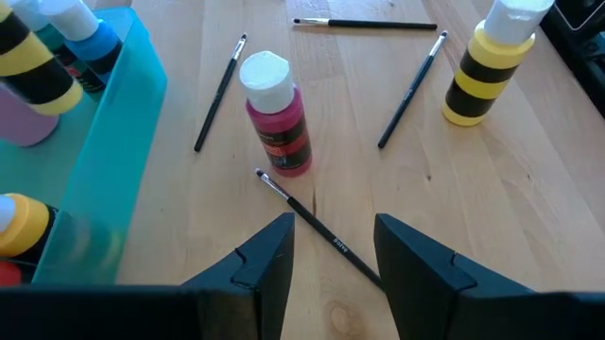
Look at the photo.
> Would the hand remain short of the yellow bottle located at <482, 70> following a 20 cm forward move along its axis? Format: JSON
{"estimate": false}
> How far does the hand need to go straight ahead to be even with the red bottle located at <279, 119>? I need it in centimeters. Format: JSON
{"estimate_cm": 8.0}
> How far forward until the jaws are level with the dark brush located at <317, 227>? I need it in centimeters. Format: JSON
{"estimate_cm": 9.5}
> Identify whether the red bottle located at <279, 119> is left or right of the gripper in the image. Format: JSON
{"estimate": "left"}
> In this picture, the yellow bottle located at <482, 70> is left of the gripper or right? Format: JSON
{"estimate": "right"}
